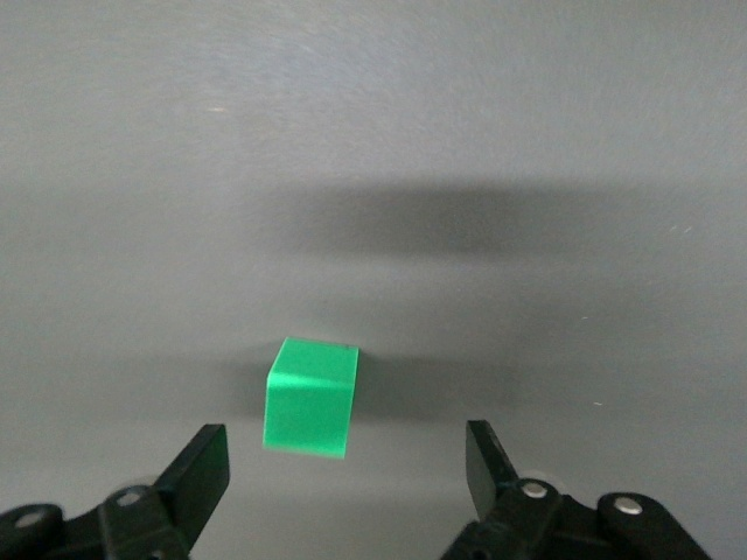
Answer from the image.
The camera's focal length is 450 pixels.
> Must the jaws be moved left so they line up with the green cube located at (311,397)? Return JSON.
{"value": true}
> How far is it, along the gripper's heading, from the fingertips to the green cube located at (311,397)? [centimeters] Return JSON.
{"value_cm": 1.5}
